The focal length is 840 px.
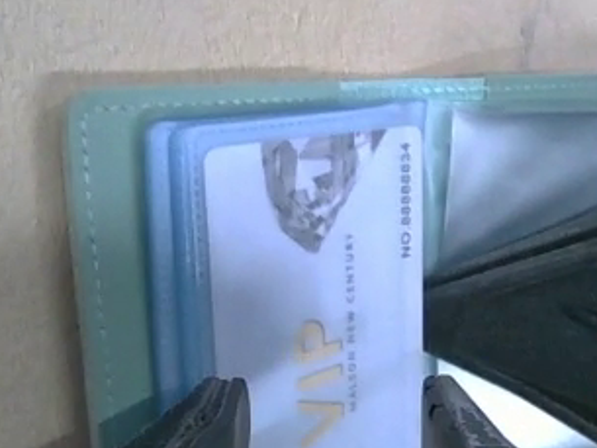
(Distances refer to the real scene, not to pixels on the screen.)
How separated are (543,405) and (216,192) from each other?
0.09m

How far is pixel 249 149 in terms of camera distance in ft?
0.50

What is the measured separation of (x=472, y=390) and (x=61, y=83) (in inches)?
5.10

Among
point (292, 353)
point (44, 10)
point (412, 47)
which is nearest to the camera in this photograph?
point (44, 10)

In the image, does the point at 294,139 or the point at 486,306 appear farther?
the point at 486,306

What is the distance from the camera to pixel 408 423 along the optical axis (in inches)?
7.39

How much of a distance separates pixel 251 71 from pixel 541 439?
14.5 centimetres

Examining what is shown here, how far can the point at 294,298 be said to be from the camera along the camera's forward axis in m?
0.16

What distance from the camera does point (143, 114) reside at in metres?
0.15

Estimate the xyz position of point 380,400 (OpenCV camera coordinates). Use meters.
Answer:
(0.018, 0.038, 0.181)

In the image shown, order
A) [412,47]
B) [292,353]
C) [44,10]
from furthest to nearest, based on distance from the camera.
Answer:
1. [412,47]
2. [292,353]
3. [44,10]

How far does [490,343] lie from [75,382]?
0.09 meters

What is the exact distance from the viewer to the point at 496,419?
226 mm

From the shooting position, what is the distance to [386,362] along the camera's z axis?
0.592 feet

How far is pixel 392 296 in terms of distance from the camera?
17.8cm

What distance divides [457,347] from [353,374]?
0.03 m

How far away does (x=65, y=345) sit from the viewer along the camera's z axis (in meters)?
0.15

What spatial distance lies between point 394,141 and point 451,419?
0.07 m

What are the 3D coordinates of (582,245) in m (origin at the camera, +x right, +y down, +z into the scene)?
(0.060, 0.005, 0.173)

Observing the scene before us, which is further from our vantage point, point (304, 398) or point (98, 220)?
point (304, 398)

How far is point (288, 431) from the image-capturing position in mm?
166

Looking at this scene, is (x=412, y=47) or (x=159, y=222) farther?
(x=412, y=47)

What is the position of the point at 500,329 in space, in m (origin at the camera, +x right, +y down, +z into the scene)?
(0.045, 0.024, 0.183)
